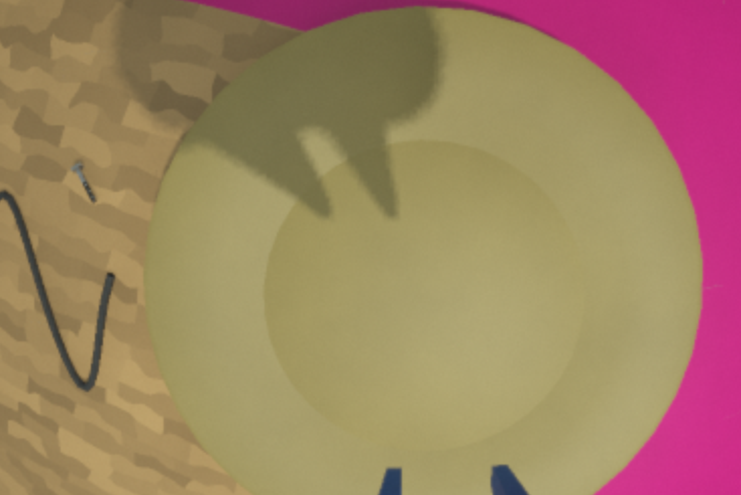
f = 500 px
the bolt horizontal side vs hand: left
lateral correction for the surface at (29,134): left
finger-to-plate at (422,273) gap: 127 mm
fingertip centering move for the surface at (677,140): right 127 mm / up 93 mm
gripper-frame up/down to the bolt: up 81 mm
